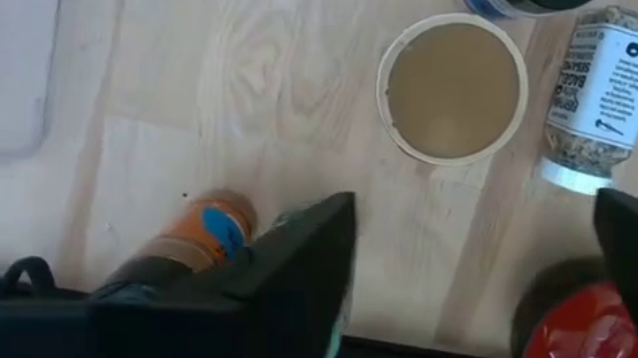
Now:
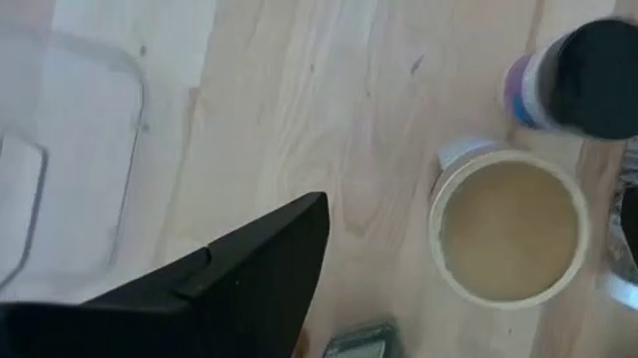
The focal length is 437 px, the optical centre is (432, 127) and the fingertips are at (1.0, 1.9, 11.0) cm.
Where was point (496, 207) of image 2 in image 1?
[443, 65]
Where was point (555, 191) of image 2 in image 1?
[500, 50]
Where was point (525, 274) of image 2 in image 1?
[467, 132]
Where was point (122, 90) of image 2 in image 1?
out of view
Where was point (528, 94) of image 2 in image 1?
out of view
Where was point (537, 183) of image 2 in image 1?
[483, 44]
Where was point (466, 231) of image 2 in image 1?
[412, 87]
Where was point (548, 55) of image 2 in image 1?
out of view
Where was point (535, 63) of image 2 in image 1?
out of view
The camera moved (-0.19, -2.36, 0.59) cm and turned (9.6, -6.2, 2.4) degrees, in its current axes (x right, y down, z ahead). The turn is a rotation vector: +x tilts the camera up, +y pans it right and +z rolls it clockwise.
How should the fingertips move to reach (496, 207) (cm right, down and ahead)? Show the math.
In image 1: (443, 65)
Lens distortion: small
Corrected for the turn = (443, 65) rotated by (-9.6, 6.2, -2.4) degrees = (489, 137)
Shift in y = 137 - 207 = -70 px
Pixels from centre = 137 - 127 = 10 px
Depth = (focal length * move down - pixels from centre * move ahead) / shift = (437 * (-2.36) - 10 * 0.59) / (-70) = (-1031.32 - 5.9) / (-70) = -1037.22 / (-70) = 14.8 cm
Right of the camera = (x - centre x) * depth / focal length = (496 - 432) * 14.8 / 437 = 2.2 cm
Down from the camera = (y - centre y) * depth / focal length = (207 - 127) * 14.8 / 437 = 2.7 cm
From the fingertips = (right, down, depth) - fingertips = (2.2, 2.7, 14.8) - (1.0, 1.9, 11.0) = (1.2, 0.8, 3.8) cm
Would closing now pinch that exact spot? no
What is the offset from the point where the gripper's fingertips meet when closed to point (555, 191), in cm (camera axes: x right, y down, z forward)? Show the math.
In image 1: (500, 50)
Lens distortion: small
Corrected for the turn = (500, 50) rotated by (-9.6, 6.2, -2.4) degrees = (546, 119)
Shift in y = 119 - 191 = -72 px
Pixels from centre = 119 - 127 = -8 px
Depth = (focal length * move down - pixels from centre * move ahead) / shift = (437 * (-2.36) - (-8) * 0.59) / (-72) = (-1031.32 - (-4.72)) / (-72) = -1026.6 / (-72) = 14.3 cm
Right of the camera = (x - centre x) * depth / focal length = (555 - 432) * 14.3 / 437 = 4.0 cm
Down from the camera = (y - centre y) * depth / focal length = (191 - 127) * 14.3 / 437 = 2.1 cm
From the fingertips = (right, down, depth) - fingertips = (4.0, 2.1, 14.3) - (1.0, 1.9, 11.0) = (3.0, 0.2, 3.3) cm
Would closing now pinch that exact spot? no
